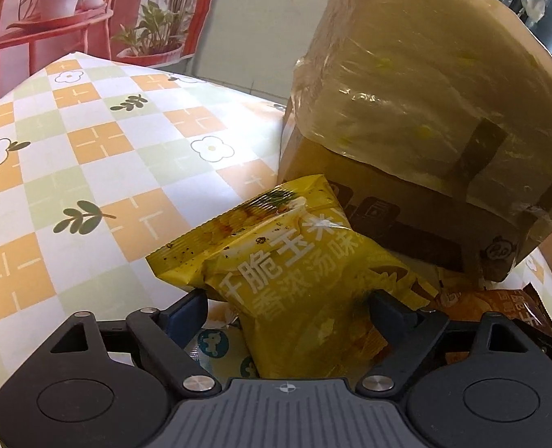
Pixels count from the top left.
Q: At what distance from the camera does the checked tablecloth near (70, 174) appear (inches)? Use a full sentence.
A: From where the picture was taken, the checked tablecloth near (70, 174) is about 8.1 inches away.
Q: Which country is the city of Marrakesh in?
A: Marrakesh is in Morocco.
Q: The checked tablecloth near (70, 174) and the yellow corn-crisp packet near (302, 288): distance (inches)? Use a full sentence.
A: The distance of the checked tablecloth near (70, 174) from the yellow corn-crisp packet near (302, 288) is about 8.2 inches.
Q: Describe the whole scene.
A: A shiny, crumpled yellow packet lies in front of black gripper jaws on a patterned surface. A large brown object stands behind it on the right, and a dark reddish-brown crumpled wrapper is near the right edge. Something red is partly visible in the background at the top left.
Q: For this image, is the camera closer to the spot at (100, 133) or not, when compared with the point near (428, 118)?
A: no
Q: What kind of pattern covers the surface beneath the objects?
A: Pastel checks with flowers and leaves
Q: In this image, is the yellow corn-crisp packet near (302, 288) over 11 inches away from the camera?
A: no
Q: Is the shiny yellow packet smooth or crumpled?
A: The yellow packet is crumpled.
